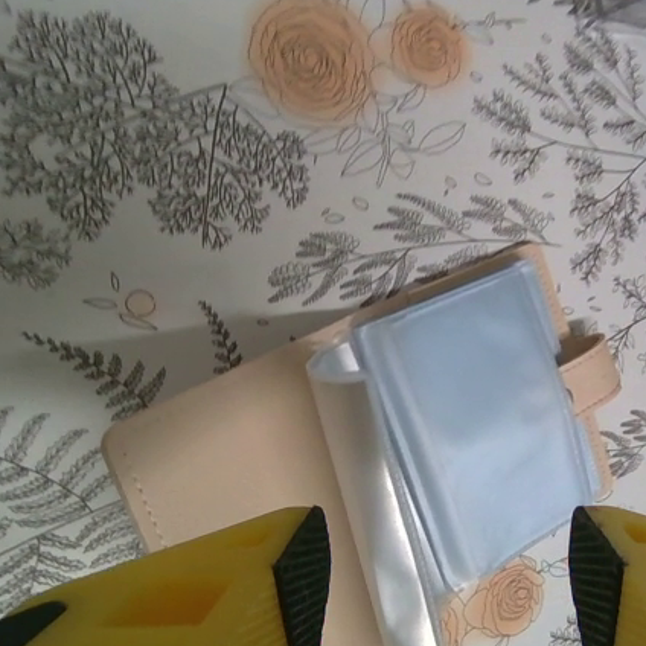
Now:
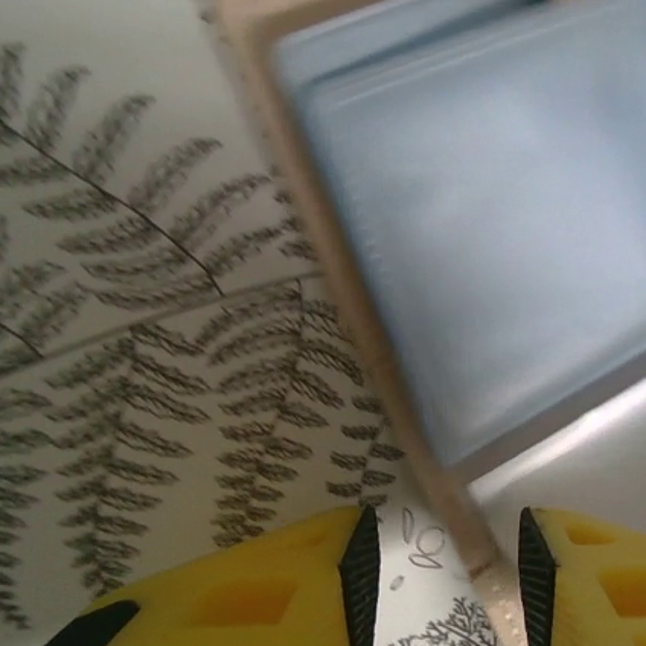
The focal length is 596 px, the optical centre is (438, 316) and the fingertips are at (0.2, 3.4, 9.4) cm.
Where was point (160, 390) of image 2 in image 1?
[55, 571]
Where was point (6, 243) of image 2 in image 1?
out of view
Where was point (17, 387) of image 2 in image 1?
out of view
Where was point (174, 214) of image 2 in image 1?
[61, 471]
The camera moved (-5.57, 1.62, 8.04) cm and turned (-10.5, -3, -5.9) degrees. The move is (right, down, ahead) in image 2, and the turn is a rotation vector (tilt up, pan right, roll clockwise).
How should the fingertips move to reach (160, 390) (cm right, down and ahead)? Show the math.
In image 1: (55, 571)
Lens distortion: too large to triangulate
Estimated depth ≈ 8.7 cm
Right of the camera = (x − centre x) × depth ÷ focal length = (160 − 438) × 8.7 ÷ 596 = -4.1 cm
Down from the camera = (y − centre y) × depth ÷ focal length = (390 − 316) × 8.7 ÷ 596 = 1.1 cm
Offset = (right, down, depth) − fingertips = (-4.1, 1.1, 8.7) − (0.2, 3.4, 9.4) = (-4.3, -2.3, -0.7) cm
If I closed now, would that point be between the fingertips? no
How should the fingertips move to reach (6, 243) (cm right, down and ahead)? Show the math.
In image 1: out of view, so can't triangulate
Estimated depth ≈ 7.6 cm
Right of the camera = (x − centre x) × depth ÷ focal length = (6 − 438) × 7.6 ÷ 596 = -5.5 cm
Down from the camera = (y − centre y) × depth ÷ focal length = (243 − 316) × 7.6 ÷ 596 = -0.9 cm
Offset = (right, down, depth) − fingertips = (-5.5, -0.9, 7.6) − (0.2, 3.4, 9.4) = (-5.7, -4.3, -1.8) cm
If I closed now, would that point be between the fingertips? no
